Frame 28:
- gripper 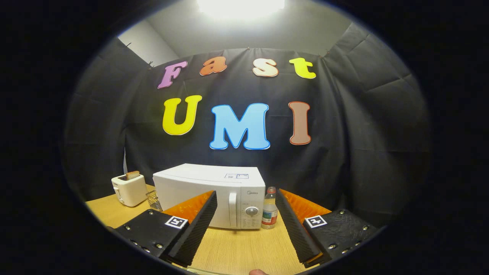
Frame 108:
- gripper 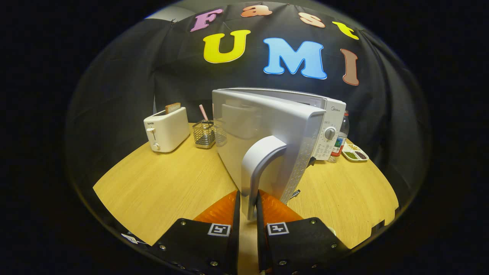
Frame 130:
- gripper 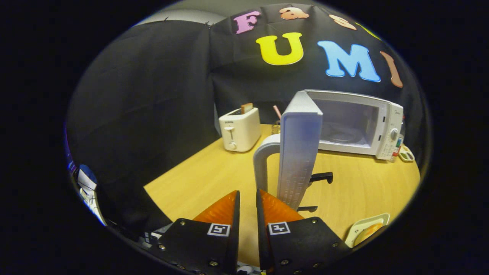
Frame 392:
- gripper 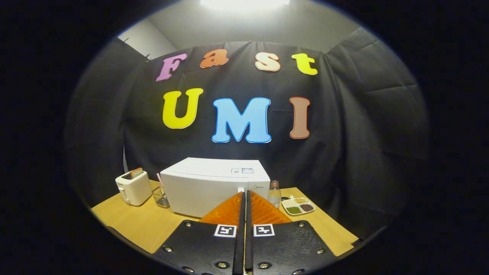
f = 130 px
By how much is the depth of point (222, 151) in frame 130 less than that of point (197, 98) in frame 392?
143 millimeters

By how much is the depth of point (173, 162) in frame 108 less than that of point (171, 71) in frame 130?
162 millimeters

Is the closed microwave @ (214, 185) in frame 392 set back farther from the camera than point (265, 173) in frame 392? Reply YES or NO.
NO

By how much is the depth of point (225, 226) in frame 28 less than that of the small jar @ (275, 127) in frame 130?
240 millimeters

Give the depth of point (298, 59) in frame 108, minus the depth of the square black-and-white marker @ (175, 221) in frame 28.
419 millimeters

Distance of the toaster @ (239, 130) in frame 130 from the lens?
466 millimeters

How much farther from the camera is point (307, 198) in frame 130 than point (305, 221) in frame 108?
183 millimeters

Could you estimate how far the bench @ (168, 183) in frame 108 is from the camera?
300 millimeters

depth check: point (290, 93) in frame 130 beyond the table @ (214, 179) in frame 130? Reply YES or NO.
YES

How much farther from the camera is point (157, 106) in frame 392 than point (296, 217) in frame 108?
625 millimeters

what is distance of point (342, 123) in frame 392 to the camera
626 millimeters

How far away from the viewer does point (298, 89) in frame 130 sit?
621 millimeters

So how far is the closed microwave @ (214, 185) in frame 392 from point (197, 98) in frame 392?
630 millimeters

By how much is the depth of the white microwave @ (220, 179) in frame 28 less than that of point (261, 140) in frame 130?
241 millimeters

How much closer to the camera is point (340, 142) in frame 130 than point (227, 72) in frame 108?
245 millimeters

